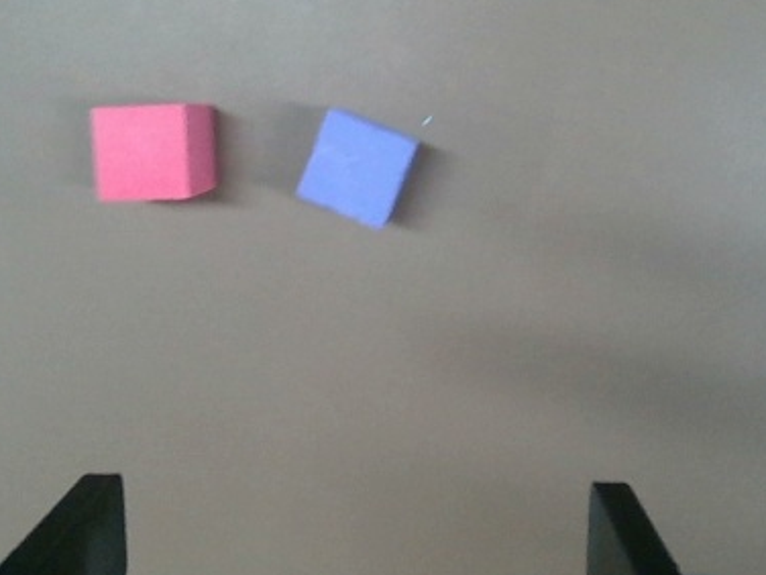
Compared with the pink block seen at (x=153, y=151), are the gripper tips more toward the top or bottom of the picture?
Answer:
Bottom
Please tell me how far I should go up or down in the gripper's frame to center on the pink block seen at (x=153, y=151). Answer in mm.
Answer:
Up: 77 mm
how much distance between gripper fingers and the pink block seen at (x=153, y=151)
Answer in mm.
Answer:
380 mm
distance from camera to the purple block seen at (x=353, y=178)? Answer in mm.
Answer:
492 mm
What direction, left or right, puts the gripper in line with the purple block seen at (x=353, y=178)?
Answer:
Left
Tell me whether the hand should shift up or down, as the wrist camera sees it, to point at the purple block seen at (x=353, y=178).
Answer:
Up
